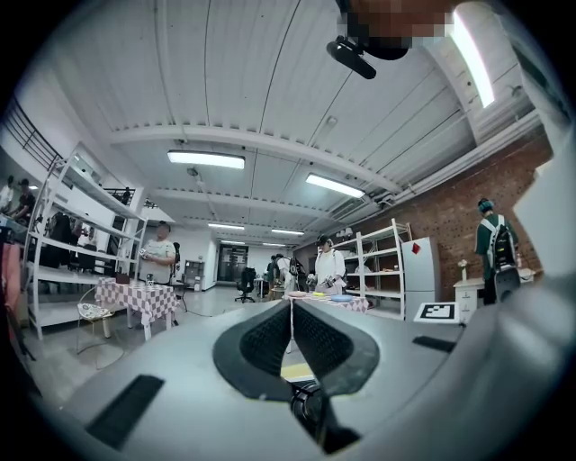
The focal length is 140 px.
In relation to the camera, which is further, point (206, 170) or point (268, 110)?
point (206, 170)

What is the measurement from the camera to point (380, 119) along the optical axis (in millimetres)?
1298

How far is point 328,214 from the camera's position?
4173mm

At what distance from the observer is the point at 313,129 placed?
63.80 inches

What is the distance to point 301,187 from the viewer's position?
3062 millimetres

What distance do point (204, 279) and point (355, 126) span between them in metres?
6.284

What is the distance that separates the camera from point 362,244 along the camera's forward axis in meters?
3.713

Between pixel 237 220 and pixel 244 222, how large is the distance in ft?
1.030

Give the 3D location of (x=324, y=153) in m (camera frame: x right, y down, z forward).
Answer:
(0.554, -1.275, 1.979)

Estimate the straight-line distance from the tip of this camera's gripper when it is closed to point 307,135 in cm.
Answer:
219.9

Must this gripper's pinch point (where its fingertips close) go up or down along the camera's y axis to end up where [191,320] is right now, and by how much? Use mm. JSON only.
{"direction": "down", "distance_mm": 1691}

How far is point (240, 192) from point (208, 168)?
3.347 ft

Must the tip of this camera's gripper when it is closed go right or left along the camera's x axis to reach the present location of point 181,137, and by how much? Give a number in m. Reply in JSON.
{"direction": "left", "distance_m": 1.537}

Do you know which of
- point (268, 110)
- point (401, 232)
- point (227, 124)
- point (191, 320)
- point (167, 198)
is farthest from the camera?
point (167, 198)

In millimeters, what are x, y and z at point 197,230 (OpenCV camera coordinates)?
(-3876, -91, 5041)

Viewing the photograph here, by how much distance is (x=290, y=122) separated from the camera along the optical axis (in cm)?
152.2

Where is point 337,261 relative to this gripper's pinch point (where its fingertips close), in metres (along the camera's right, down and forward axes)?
(0.661, 0.367, 1.747)

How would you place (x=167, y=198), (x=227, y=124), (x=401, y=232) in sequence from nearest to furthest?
1. (x=227, y=124)
2. (x=401, y=232)
3. (x=167, y=198)

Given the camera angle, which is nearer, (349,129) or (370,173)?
(349,129)

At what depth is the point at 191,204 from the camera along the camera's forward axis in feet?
12.098

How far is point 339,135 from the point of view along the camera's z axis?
167.4 cm

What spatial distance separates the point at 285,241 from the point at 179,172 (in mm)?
4352

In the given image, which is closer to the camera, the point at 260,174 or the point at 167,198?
the point at 260,174

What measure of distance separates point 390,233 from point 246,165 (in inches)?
132.44

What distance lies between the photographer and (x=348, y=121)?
1.430 metres

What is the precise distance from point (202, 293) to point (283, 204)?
437.8 centimetres

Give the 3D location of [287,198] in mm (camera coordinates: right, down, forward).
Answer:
(-70, -902, 3560)
